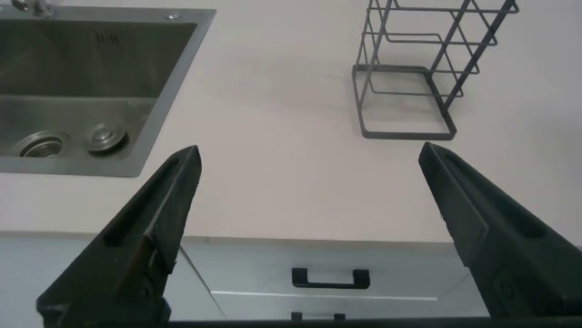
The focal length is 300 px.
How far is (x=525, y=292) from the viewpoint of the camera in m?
0.072

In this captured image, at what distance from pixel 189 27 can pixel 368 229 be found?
0.441 metres

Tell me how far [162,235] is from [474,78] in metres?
0.473

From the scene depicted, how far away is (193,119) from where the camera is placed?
0.344 m

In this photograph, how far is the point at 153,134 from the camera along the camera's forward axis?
12.86 inches

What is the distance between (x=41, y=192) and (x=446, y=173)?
34.5 centimetres

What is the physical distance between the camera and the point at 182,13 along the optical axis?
0.505 m

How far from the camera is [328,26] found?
0.489 m

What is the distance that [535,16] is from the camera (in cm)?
55.3

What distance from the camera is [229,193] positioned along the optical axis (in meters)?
0.287

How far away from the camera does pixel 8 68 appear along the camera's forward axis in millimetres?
581

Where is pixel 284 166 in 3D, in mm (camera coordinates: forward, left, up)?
(309, 7, 3)

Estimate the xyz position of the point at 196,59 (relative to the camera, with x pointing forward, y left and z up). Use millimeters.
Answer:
(417, 133, 155)

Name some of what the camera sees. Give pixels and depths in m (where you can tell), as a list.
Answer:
- sink [173,55]
- drawer handle [331,277]: 0.372 m

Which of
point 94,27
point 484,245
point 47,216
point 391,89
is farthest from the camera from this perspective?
point 94,27

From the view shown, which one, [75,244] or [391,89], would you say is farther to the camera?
[391,89]

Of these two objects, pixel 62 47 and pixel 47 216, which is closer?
pixel 47 216

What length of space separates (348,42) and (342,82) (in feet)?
0.347
